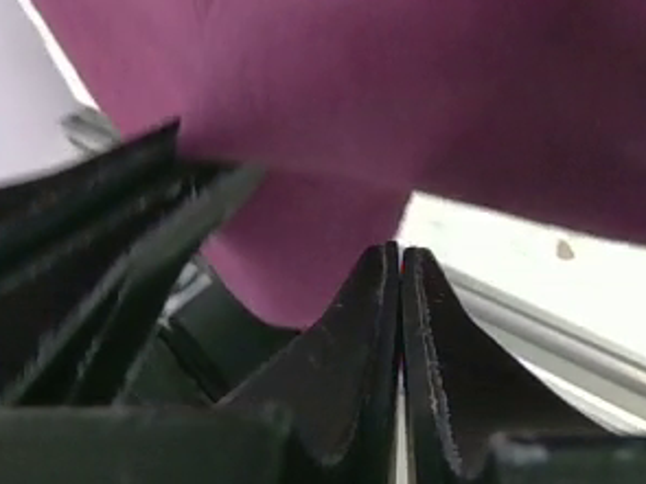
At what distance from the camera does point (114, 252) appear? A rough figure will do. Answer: About 15 cm
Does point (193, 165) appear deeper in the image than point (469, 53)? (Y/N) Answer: Y
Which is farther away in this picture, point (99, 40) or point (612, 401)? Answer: Point (612, 401)
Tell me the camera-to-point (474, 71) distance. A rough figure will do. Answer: About 12 cm
